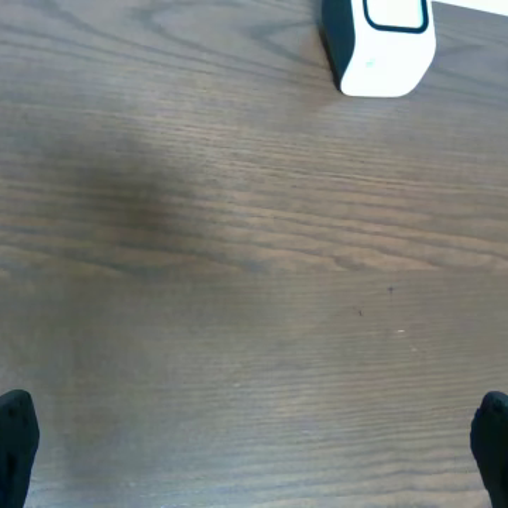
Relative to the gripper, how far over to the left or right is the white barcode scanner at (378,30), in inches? Just about 4.3 in to the right.
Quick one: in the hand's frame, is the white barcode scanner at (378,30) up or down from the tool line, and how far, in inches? Go 2.9 in up.
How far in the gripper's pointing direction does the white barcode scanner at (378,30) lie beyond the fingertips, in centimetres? 38.0 cm along the approach axis.
